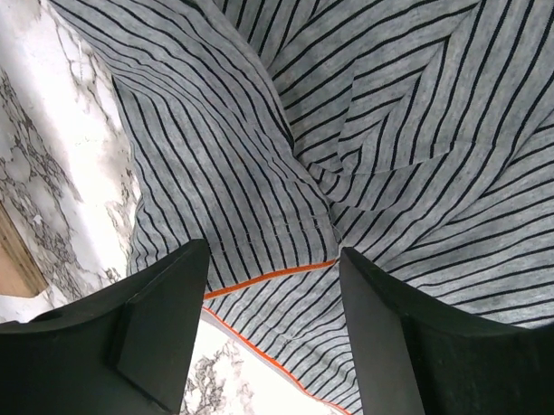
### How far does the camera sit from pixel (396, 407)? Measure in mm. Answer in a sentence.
Along the camera's viewing axis, pixel (396, 407) is 76mm out.

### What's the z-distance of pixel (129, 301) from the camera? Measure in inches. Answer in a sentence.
In this image, the depth of pixel (129, 301) is roughly 3.2in.

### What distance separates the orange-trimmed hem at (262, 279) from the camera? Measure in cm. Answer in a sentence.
The distance between the lens and the orange-trimmed hem at (262, 279) is 19.1cm.

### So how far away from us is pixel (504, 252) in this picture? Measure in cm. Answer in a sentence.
Pixel (504, 252) sits 14.5cm from the camera.

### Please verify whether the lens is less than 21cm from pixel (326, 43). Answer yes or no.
Yes

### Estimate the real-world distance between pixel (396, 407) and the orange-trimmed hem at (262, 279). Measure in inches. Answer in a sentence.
A straight line from pixel (396, 407) to the orange-trimmed hem at (262, 279) would be 4.7in long.

